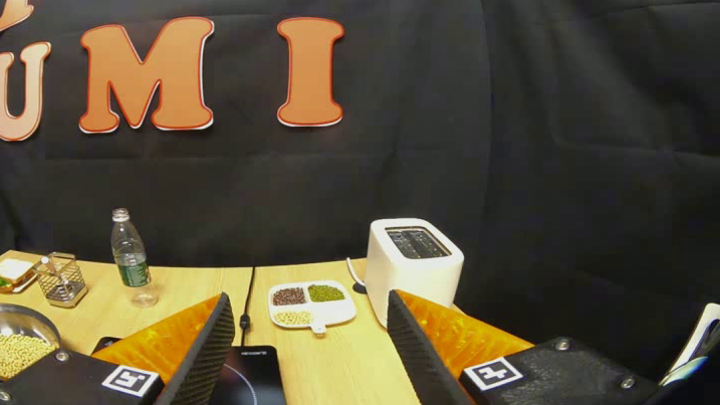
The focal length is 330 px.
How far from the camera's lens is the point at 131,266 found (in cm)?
46.6

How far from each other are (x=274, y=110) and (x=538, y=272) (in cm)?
83.1

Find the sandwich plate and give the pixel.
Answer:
(10, 275)

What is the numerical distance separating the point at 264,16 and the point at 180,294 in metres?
0.731

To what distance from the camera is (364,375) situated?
40.6 centimetres

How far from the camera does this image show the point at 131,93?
548 mm

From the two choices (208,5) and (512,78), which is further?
(512,78)

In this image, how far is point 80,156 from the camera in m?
0.547

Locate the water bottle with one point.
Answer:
(130,255)

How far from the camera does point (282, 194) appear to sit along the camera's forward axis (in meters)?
0.746

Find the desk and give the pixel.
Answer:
(353, 402)

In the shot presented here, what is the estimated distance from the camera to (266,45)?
0.624 meters

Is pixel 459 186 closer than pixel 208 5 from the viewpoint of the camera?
No

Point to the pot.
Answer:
[1, 341]

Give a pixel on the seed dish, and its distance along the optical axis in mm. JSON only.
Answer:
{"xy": [310, 304], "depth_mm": 571}

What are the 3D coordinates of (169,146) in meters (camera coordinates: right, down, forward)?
(-0.427, -0.134, 0.621)

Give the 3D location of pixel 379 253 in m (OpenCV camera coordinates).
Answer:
(0.033, 0.095, 0.519)

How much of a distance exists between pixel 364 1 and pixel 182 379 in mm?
866

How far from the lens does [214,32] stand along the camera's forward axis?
1.879ft

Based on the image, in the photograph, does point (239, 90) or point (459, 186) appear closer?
point (239, 90)

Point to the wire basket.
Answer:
(61, 278)

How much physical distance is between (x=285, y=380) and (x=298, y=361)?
48 mm

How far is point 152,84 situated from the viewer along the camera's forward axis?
560 millimetres
